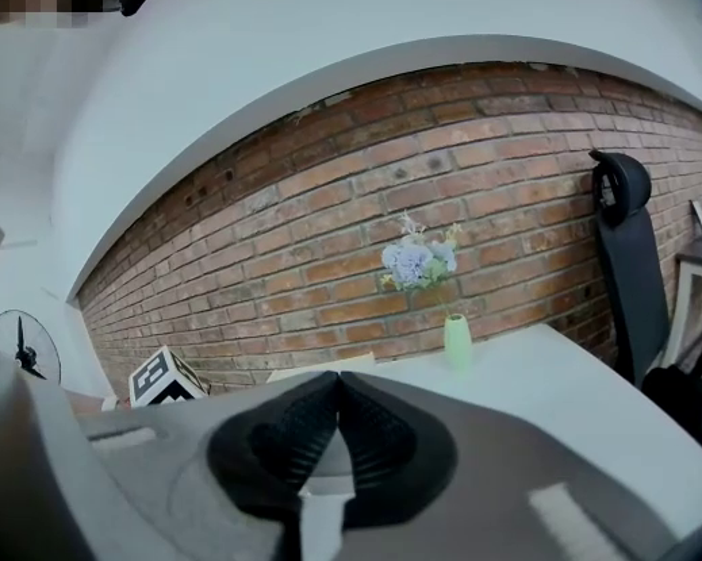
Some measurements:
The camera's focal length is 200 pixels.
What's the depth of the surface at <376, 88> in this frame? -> 0.391 m.
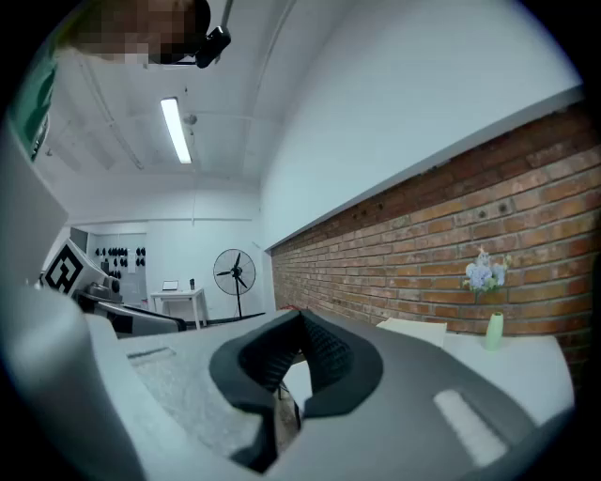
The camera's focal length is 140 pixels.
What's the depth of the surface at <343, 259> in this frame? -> 0.992 m.
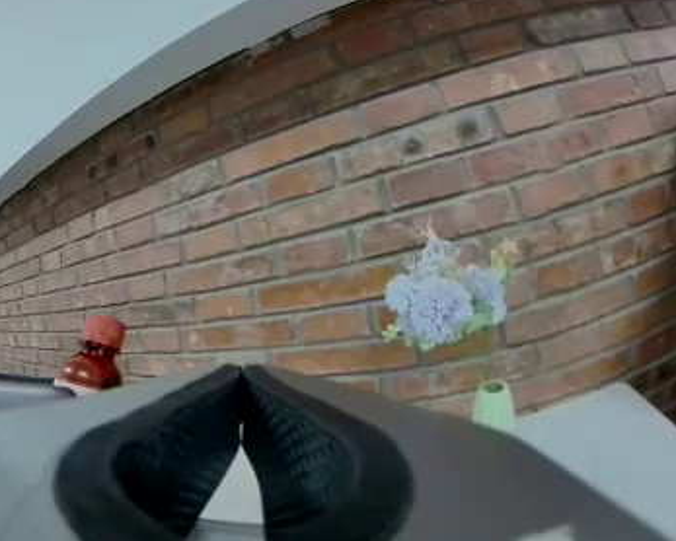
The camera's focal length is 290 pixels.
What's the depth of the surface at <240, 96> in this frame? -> 0.426 m.
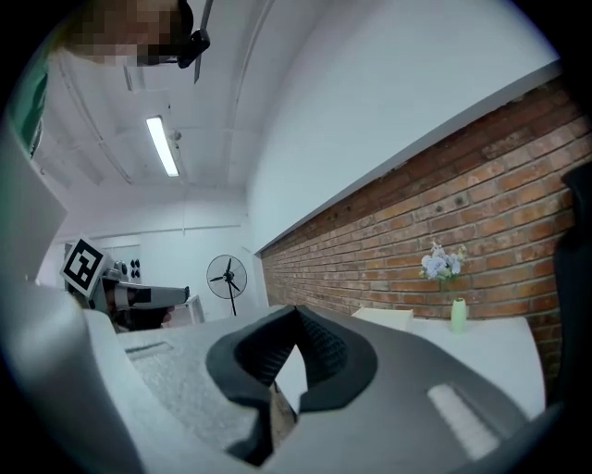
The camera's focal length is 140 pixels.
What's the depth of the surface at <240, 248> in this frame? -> 2.978 m.
